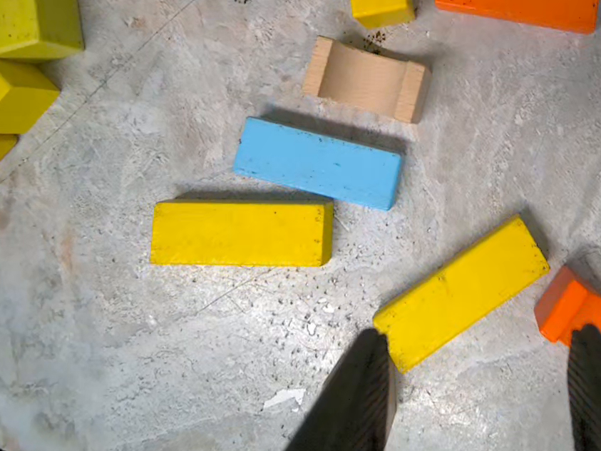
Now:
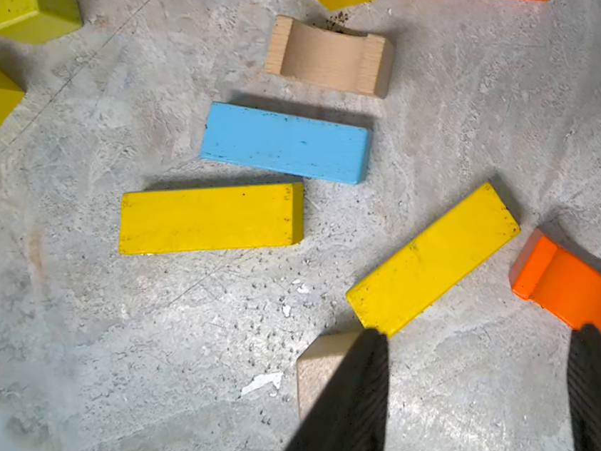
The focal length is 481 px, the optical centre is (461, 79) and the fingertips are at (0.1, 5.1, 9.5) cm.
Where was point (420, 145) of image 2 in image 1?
[452, 173]
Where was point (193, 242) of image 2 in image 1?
[223, 255]
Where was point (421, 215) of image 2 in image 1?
[450, 243]
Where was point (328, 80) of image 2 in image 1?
[364, 103]
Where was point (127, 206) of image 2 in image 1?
[158, 215]
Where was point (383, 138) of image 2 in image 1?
[415, 163]
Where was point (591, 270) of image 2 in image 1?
out of view
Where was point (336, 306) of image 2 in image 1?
[360, 327]
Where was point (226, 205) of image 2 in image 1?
[257, 221]
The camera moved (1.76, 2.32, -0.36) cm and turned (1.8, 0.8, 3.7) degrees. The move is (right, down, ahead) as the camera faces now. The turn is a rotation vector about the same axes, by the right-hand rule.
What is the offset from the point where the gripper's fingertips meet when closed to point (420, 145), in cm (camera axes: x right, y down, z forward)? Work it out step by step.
Same point in image 1: (452, 173)
Lens distortion: small
Without the rotation = (452, 173) rotated by (-1.8, -0.8, -3.7) degrees = (452, 189)
Parallax in y = 189 − 145 = 44 px
Pixels from centre = 189 − 79 = 110 px
Depth = (focal length × move down − pixels from centre × move ahead) / parallax = (481 × 2.32 − 110 × (-0.36)) / 44 = (1115.92 − (-39.6)) / 44 = 1155.52 / 44 = 26.3 cm
Right of the camera ≈ -2.2 cm
Down from the camera ≈ 3.4 cm
Offset = (right, down, depth) − fingertips = (-2.2, 3.4, 26.3) − (0.1, 5.1, 9.5) = (-2.3, -1.7, 16.8) cm
Would closing now pinch that exact spot? no
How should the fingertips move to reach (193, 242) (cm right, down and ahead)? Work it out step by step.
Same point in image 1: (223, 255)
Lens distortion: small
Without the rotation = (223, 255) rotated by (-1.8, -0.8, -3.7) degrees = (224, 289)
Parallax in y = 289 − 242 = 47 px
Pixels from centre = 289 − 79 = 210 px
Depth = (focal length × move down − pixels from centre × move ahead) / parallax = (481 × 2.32 − 210 × (-0.36)) / 47 = (1115.92 − (-75.6)) / 47 = 1191.52 / 47 = 25.4 cm
Right of the camera ≈ -14.1 cm
Down from the camera ≈ 8.1 cm
Offset = (right, down, depth) − fingertips = (-14.1, 8.1, 25.4) − (0.1, 5.1, 9.5) = (-14.2, 3.0, 15.9) cm
Would closing now pinch that exact spot? no
